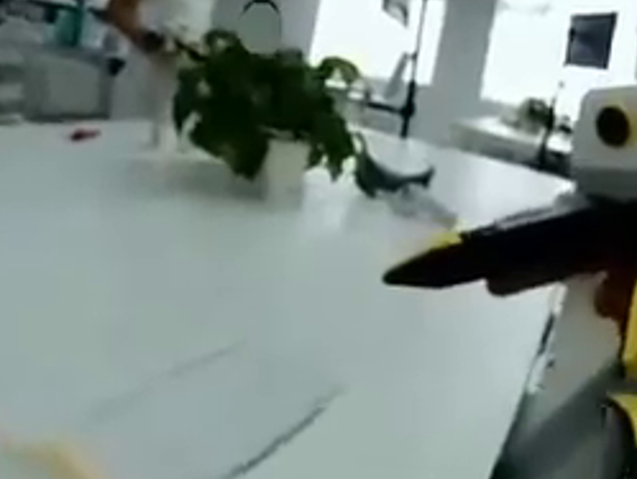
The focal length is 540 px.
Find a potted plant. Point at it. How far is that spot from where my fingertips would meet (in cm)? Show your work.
Where the fingertips would meet: pixel (286, 373), depth ~ 12.4 cm
Potted plant: pixel (259, 111), depth ~ 92.1 cm
Ahead = object depth - fingertip depth = 92.1 - 12.4 = 79.7 cm
Right of the fingertips ~ -6.2 cm
Down from the fingertips ~ -13.9 cm
Total distance = sqrt(ahead**2 + right**2 + down**2) = sqrt(79.7**2 + (-6.2)**2 + (-13.9)**2) = 81.1 cm
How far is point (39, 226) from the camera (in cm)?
66.2
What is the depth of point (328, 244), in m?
0.81
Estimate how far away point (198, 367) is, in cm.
44.1
